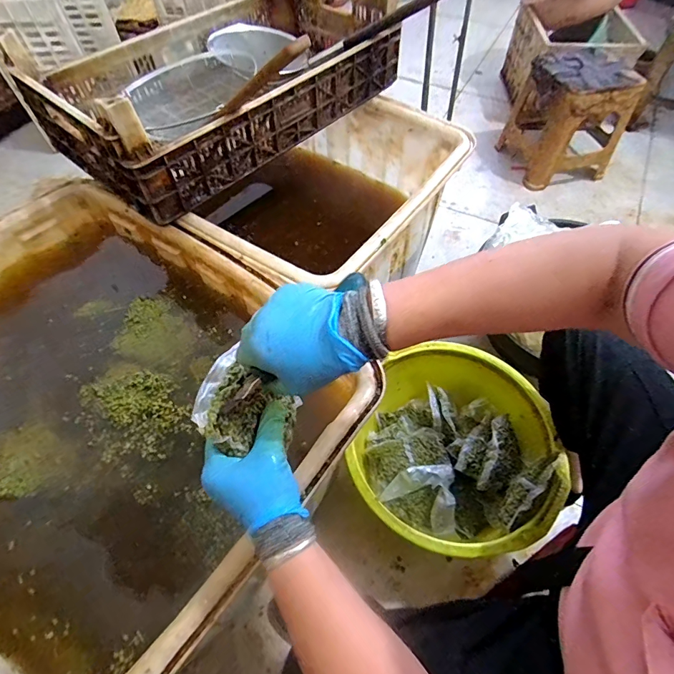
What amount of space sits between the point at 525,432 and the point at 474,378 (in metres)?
0.146

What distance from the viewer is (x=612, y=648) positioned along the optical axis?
258mm

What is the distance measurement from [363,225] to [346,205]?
7.3 cm

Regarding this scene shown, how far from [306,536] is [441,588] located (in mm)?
587

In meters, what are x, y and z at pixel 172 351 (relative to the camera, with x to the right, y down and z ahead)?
(-0.268, 0.024, 0.652)

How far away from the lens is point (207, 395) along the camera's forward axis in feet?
1.187

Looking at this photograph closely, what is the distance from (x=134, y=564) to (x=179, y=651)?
0.143 m

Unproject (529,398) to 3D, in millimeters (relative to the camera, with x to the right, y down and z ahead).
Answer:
(389, 124, 813)

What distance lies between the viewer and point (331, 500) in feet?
2.802

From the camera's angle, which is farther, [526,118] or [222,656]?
[526,118]

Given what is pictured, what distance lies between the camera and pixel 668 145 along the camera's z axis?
1536 mm

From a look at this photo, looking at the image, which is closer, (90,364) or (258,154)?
(90,364)

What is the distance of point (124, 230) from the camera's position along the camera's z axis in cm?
77.7

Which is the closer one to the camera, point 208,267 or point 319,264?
point 208,267

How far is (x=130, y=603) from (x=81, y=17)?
185.4 cm

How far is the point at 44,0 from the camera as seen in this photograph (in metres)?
1.199

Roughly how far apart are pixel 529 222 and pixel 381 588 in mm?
845

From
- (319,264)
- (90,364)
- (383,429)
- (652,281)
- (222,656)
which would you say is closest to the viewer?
(652,281)

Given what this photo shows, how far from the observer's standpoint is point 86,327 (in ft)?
2.202

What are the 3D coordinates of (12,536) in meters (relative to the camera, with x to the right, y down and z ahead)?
(-0.404, 0.249, 0.499)

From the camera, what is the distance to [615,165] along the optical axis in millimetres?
1449

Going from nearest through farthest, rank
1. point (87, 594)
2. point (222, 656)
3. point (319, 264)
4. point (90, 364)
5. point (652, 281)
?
point (652, 281)
point (87, 594)
point (90, 364)
point (222, 656)
point (319, 264)

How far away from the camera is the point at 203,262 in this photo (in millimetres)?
684
